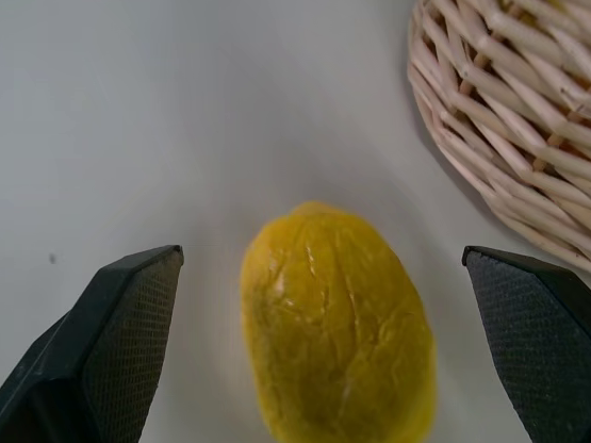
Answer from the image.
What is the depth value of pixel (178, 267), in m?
~0.099 m

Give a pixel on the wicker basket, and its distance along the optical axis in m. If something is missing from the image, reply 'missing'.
(542, 113), 0.122 m

